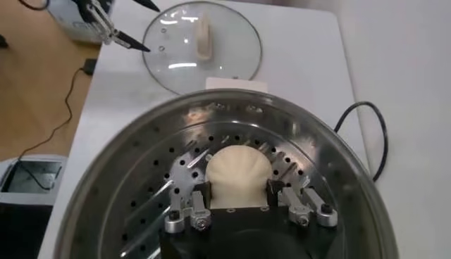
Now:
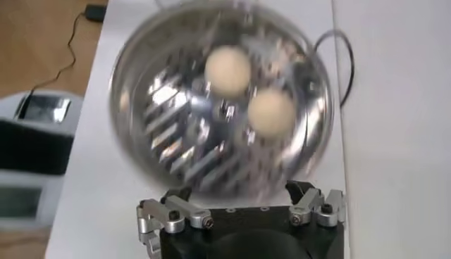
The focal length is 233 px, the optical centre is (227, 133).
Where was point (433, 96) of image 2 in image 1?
out of view
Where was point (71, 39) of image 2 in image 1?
[68, 94]
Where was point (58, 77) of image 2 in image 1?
[52, 136]
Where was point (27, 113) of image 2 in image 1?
[13, 180]
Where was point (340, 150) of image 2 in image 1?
hidden
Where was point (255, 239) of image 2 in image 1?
on the gripper
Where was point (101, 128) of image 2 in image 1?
hidden
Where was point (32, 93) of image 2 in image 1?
[20, 159]
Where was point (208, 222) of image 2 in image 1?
on the gripper
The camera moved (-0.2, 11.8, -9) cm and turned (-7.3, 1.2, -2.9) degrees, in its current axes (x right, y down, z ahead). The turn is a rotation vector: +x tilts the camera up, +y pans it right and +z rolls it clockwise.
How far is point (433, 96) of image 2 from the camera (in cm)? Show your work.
Match in image 1: out of view, so can't triangulate
Depth ≈ 62.6 cm
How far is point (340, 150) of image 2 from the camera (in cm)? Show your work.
Match in image 1: hidden, so can't triangulate
Depth ≈ 55.6 cm
